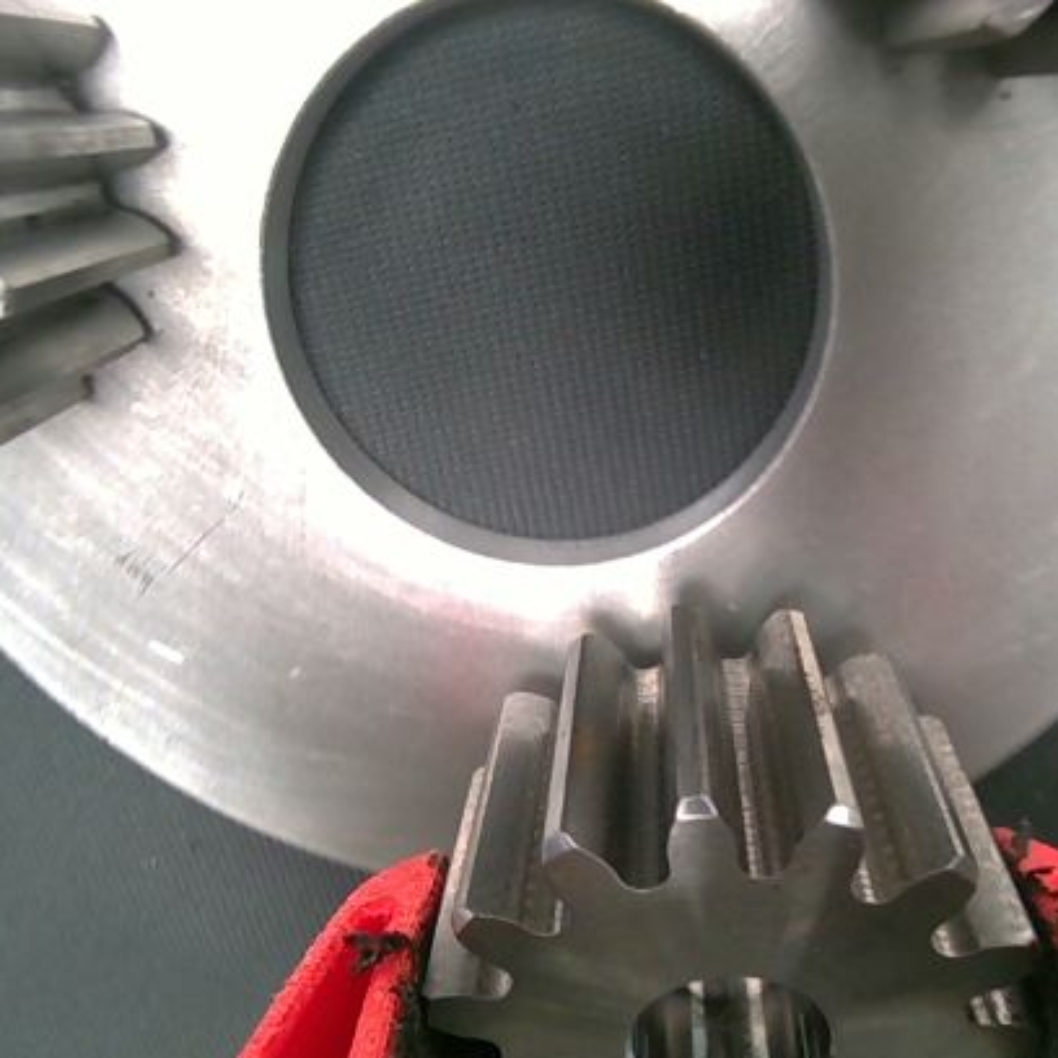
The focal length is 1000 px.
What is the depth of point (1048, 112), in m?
0.08
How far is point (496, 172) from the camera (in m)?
0.09
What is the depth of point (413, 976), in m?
0.08
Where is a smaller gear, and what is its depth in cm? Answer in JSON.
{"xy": [1017, 42], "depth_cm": 7.4}
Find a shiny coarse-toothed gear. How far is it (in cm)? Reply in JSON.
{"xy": [735, 937], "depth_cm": 7.4}
